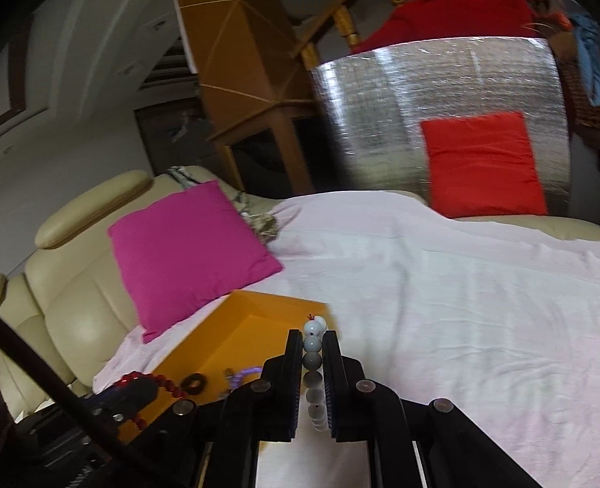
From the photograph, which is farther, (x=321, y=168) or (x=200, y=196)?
(x=321, y=168)

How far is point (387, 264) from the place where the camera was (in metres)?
0.478

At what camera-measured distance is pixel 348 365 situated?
90 mm

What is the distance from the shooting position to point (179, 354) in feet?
1.119

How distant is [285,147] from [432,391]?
0.934 meters

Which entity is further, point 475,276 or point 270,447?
point 475,276

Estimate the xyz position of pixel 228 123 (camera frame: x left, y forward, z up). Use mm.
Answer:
(323, 1023, 549)

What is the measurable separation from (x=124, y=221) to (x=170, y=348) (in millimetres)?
397

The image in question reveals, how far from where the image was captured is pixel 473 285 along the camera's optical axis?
326mm

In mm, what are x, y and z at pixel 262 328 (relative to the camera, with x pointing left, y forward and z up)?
(64, 405, -141)

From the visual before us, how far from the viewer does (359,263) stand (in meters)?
0.531

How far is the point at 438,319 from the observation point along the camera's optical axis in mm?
296

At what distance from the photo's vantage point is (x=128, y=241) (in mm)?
563

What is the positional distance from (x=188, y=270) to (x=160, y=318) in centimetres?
13.2

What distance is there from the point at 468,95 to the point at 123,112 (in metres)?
4.905

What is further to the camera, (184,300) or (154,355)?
(184,300)

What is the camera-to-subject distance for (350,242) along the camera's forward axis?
1.969ft

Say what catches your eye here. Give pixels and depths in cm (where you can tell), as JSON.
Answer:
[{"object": "red bracelet", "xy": [169, 386]}, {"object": "grey bead bracelet", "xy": [313, 359]}, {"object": "box", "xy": [243, 335], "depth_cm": 40.7}]
